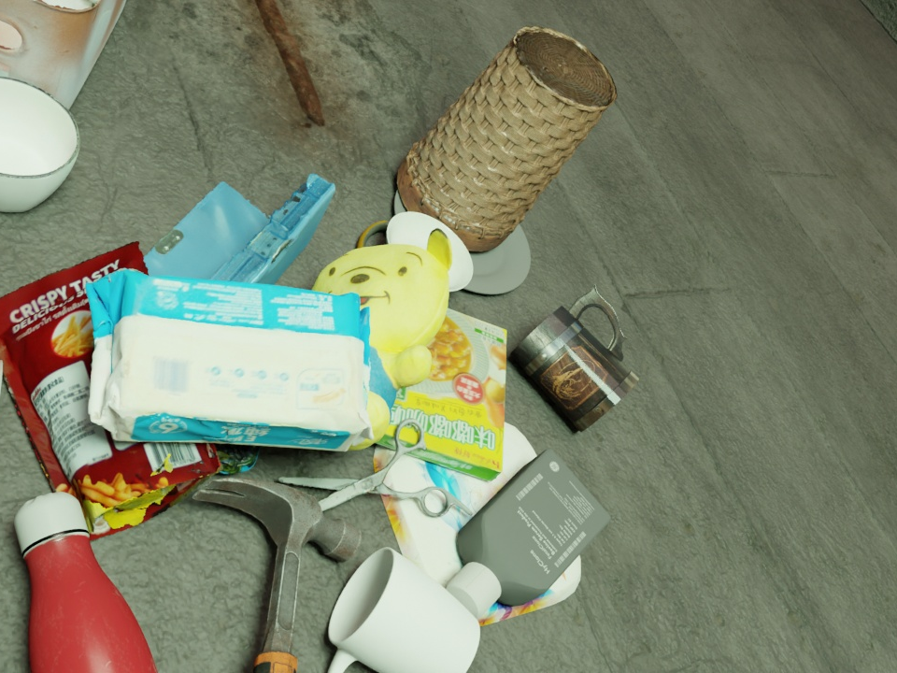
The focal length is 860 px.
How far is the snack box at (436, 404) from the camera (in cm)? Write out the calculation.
Endpoints: (484, 321), (437, 464)
Physical size ≈ 14.2 cm
Apparent size = √((484 − 437)² + (464 − 321)²) = 151 px
Distance = focal length × physical size / apparent size = 860 × 14.2 / 151 = 80.9 cm
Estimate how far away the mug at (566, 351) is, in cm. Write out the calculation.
Endpoints: (533, 386), (615, 312)
Physical size ≈ 11.4 cm
Apparent size = √((615 − 533)² + (386 − 312)²) = 110 px
Distance = focal length × physical size / apparent size = 860 × 11.4 / 110 = 89.1 cm
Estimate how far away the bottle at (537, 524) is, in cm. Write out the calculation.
Endpoints: (580, 482), (460, 602)
Physical size ≈ 14.4 cm
Apparent size = √((580 − 460)² + (602 − 482)²) = 170 px
Distance = focal length × physical size / apparent size = 860 × 14.4 / 170 = 72.8 cm
